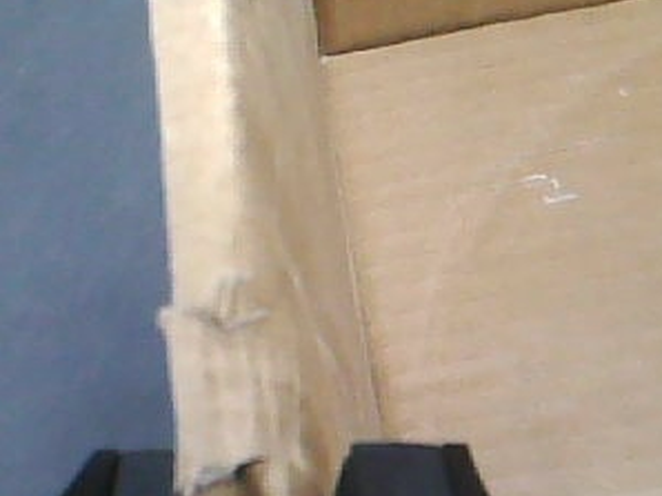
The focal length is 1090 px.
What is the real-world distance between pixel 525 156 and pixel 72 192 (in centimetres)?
32.4

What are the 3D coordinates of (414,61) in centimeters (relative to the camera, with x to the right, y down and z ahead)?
(2.5, -5.5, 32.7)

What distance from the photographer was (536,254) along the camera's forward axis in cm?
31.8

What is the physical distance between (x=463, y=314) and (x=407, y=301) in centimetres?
1.6

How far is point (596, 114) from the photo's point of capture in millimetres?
335

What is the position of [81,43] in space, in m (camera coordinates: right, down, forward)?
(-0.151, -0.123, 0.652)

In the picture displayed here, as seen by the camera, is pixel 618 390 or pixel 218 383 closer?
pixel 218 383

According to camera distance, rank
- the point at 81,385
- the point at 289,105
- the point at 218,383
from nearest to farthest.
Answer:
the point at 218,383, the point at 289,105, the point at 81,385

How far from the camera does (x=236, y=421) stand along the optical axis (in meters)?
0.10

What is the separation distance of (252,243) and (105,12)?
60.8cm

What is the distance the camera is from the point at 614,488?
286 mm

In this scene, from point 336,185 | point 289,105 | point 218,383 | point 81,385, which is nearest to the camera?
point 218,383

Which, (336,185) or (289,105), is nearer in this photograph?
(289,105)

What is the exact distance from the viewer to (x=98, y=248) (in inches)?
22.52

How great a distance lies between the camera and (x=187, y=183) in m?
0.11

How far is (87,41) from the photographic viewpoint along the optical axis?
657 mm

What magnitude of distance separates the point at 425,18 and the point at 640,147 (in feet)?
0.24

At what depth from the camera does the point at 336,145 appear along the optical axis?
0.32m

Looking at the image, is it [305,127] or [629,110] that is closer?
[305,127]

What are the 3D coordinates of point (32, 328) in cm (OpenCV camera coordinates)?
(-15.1, 4.1, 54.9)

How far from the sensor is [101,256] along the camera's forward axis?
56.8 centimetres

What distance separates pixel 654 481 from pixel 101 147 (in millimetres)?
401

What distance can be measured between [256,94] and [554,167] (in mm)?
220
